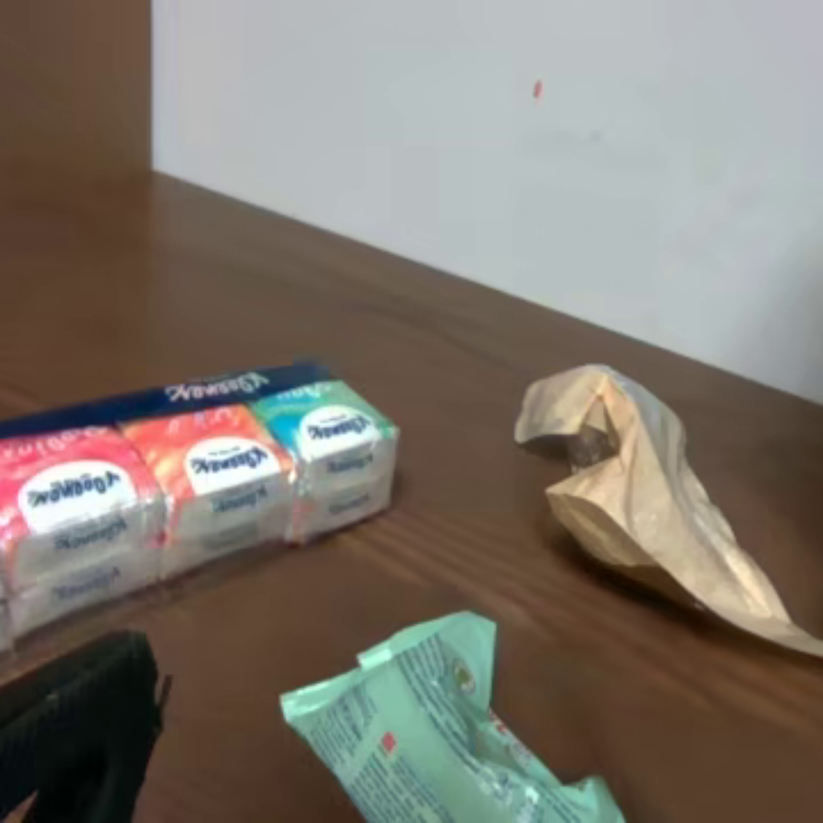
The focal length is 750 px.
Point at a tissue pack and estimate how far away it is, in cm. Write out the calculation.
Position in the image: (216, 458)
Edge pixels: (197, 413), (236, 549)
Apparent size = sqrt((236 - 197)**2 + (549 - 413)**2) = 141 px
Actual size ~ 5.9 cm
Depth = focal length * actual size / apparent size = 750 * 5.9 / 141 = 31.4 cm
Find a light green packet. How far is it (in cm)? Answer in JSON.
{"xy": [398, 723], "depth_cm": 23.5}
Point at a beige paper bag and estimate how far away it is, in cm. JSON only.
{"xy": [636, 510], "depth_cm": 34.3}
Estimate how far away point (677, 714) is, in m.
0.31
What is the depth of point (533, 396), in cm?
45.0
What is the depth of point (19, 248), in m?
0.52
